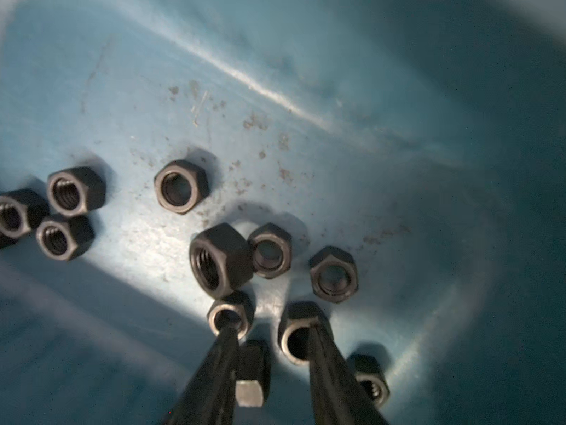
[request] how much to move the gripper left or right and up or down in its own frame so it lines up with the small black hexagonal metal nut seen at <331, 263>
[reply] You'd move 2.3 cm to the right and 3.1 cm up.
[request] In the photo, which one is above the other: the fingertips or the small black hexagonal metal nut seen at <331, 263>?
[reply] In the photo, the small black hexagonal metal nut seen at <331, 263> is above the fingertips.
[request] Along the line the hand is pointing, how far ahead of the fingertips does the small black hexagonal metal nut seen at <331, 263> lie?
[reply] Looks like 0.9 cm.
